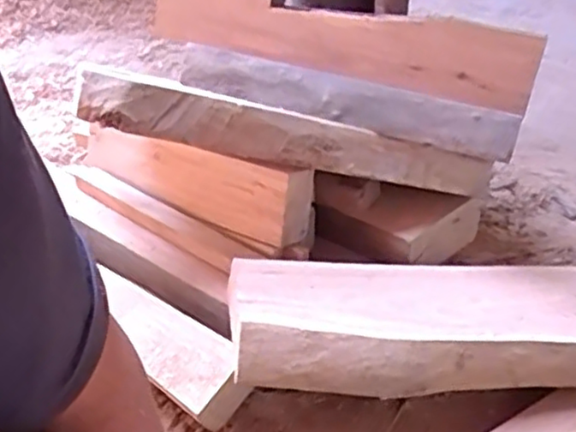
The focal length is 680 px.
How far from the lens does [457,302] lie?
72.5 centimetres

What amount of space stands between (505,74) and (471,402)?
0.414m

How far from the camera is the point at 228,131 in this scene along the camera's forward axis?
73.5 cm

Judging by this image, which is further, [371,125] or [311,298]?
[371,125]

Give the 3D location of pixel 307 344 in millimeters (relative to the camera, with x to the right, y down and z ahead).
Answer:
(18, 120, 642)

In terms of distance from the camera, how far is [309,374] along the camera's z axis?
64.3cm

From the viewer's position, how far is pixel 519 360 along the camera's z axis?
0.678 meters

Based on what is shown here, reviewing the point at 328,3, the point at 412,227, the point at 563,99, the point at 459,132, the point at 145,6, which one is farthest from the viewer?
the point at 145,6

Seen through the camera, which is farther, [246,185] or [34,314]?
[246,185]

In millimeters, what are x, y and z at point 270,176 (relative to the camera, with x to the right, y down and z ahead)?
(-21, -47, 815)

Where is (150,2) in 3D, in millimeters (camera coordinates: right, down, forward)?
(-440, -682, 2176)

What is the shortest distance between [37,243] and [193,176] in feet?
2.049

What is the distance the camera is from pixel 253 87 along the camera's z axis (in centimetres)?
83.0

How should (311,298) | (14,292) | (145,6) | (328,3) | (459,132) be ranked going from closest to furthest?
(14,292) < (311,298) < (459,132) < (328,3) < (145,6)

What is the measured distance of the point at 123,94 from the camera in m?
0.694

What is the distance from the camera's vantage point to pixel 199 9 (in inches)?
39.30

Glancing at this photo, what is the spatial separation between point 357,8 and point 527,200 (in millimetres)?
424

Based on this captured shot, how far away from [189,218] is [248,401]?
0.245 meters

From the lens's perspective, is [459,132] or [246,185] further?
[246,185]

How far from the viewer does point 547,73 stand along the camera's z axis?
5.452 ft

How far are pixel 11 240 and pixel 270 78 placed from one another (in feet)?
1.935

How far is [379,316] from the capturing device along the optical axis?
0.678 m

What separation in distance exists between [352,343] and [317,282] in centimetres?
9.5
